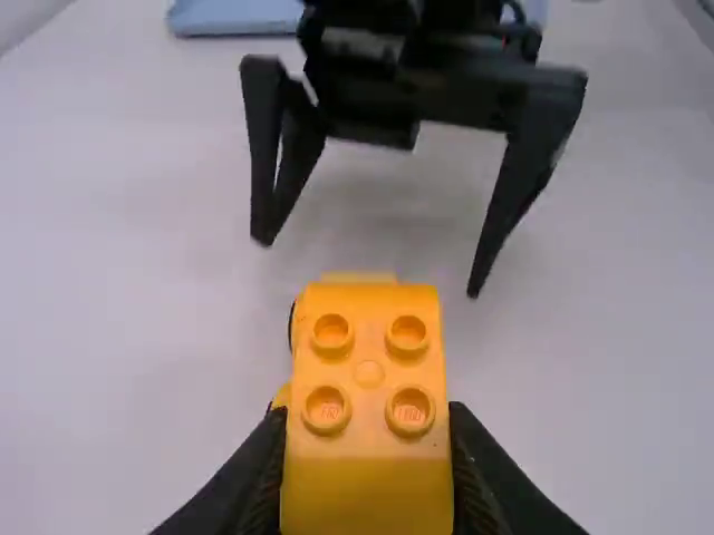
### whats the distance gripper tips -> the yellow block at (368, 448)
Use cm. Just the number.
1.3

